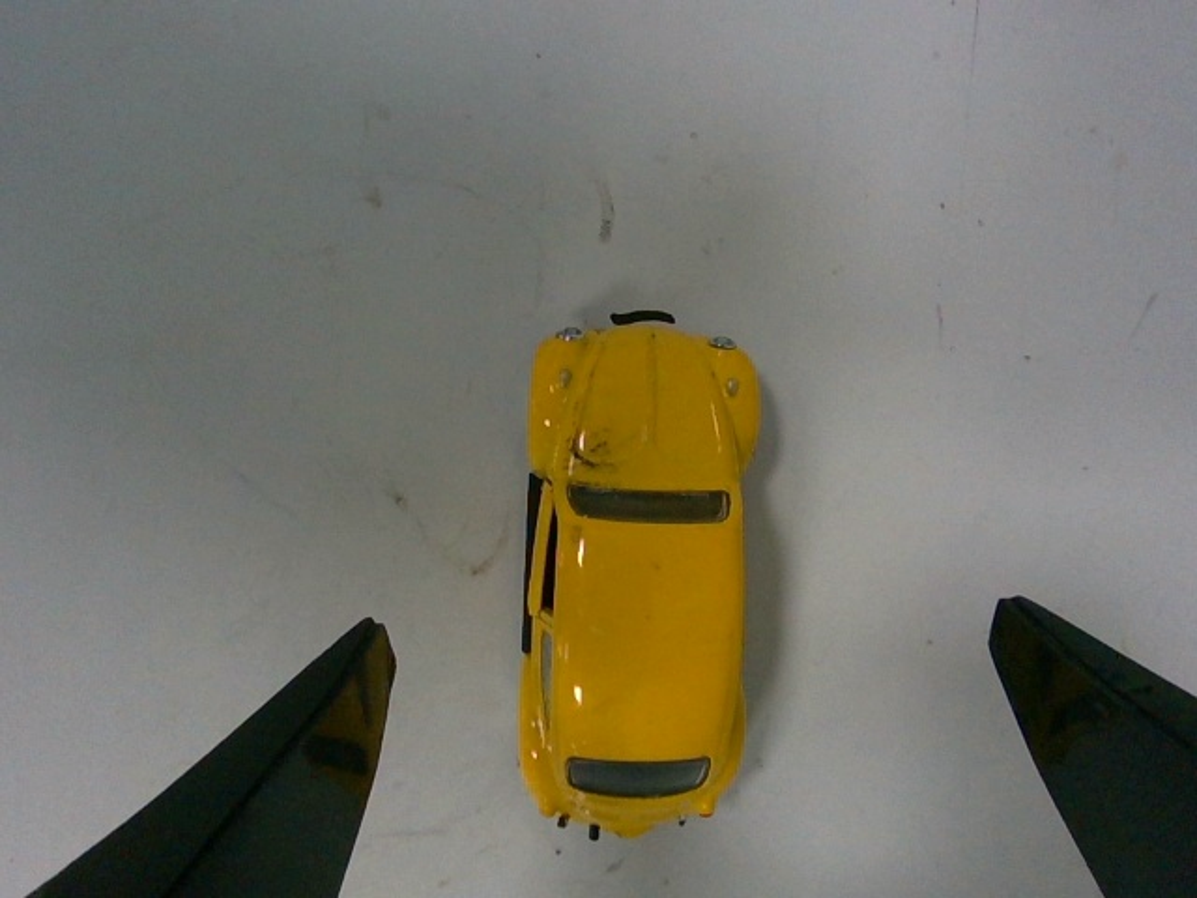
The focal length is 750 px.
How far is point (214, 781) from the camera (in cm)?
7.2
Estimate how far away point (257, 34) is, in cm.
16.3
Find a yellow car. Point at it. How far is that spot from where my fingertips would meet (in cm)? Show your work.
Where the fingertips would meet: at (657, 625), depth ≈ 10.0 cm
Yellow car: at (642, 410), depth ≈ 13.9 cm
Forward = object depth - fingertip depth = 13.9 - 10.0 = 3.9 cm
Right of the fingertips ≈ 0.0 cm
Down from the fingertips ≈ -3.1 cm
Total distance = √(forward² + right² + down²) = √(3.9² + 0.0² + (-3.1)²) = 5.0 cm
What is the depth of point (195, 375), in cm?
15.9
